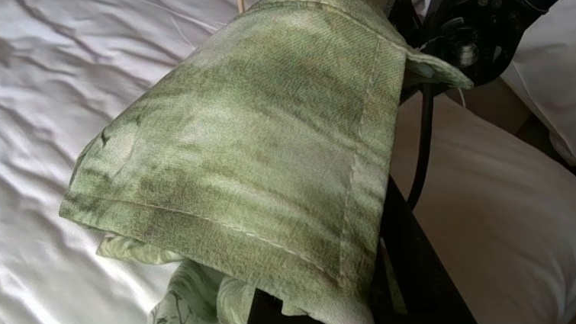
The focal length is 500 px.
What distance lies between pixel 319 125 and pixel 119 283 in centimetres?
39.2

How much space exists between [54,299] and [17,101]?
9.46 inches

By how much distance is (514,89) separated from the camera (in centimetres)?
123.4

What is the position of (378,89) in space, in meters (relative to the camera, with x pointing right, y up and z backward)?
(0.016, 0.013, -0.089)

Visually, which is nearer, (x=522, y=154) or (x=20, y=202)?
(x=20, y=202)

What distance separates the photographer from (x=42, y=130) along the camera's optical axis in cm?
52.0

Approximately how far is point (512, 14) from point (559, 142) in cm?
107.0

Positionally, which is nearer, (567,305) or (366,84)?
(366,84)

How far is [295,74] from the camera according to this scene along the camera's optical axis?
88 mm

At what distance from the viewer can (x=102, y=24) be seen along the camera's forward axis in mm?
630

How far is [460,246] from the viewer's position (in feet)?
1.69

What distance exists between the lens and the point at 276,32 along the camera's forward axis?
9.4cm

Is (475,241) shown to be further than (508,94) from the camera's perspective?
No

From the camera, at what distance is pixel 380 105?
0.09 m

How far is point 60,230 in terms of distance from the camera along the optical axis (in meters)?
0.45

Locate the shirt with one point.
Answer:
[265, 143]

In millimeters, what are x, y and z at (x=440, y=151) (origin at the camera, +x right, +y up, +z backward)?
(180, 12, -589)

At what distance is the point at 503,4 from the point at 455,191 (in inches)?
11.78
